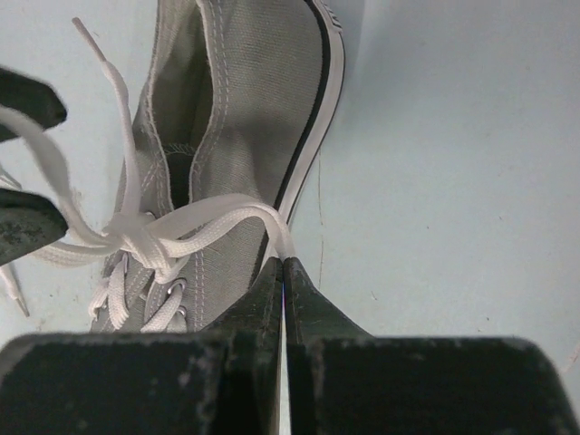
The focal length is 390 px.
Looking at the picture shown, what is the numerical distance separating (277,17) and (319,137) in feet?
0.167

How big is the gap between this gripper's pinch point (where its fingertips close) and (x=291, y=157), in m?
0.044

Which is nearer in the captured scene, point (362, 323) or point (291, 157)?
point (291, 157)

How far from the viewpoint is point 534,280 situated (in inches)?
6.37

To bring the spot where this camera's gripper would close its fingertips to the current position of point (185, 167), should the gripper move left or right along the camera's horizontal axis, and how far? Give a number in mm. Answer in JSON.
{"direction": "left", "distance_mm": 38}

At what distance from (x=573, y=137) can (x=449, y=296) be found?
8.0cm

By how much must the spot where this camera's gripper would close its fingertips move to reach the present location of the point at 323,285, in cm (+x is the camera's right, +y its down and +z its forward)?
(2.0, 1.6, 5.0)

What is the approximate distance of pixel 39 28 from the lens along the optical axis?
228 mm

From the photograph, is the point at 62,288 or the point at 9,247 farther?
the point at 62,288

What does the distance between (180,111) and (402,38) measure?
0.306ft

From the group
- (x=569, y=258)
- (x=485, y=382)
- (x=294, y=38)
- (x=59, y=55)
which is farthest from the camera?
(x=59, y=55)

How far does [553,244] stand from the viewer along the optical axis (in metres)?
0.156

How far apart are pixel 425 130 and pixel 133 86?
0.509 feet

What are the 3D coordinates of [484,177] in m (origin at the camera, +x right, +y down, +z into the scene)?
(0.079, -0.016, 0.159)

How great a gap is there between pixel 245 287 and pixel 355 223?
0.060 metres

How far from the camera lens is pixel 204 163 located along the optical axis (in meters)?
0.151

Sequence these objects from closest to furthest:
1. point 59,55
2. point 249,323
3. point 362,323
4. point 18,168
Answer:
point 249,323 < point 362,323 < point 59,55 < point 18,168

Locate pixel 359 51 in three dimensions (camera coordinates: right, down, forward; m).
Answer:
(0.029, -0.070, 0.165)

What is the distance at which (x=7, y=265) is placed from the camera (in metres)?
0.296

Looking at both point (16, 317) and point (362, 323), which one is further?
point (16, 317)

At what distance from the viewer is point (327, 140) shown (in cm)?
18.0

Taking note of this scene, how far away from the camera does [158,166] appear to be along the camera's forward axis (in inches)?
5.50

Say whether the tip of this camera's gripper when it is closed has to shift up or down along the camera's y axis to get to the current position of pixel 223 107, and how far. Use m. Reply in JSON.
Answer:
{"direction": "up", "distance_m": 0.059}

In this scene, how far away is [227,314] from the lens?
90 mm

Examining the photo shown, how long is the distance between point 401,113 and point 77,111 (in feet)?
0.621

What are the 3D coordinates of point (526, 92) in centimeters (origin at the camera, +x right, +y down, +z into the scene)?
(8.9, -4.7, 14.7)

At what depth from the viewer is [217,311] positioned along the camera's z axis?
188 mm
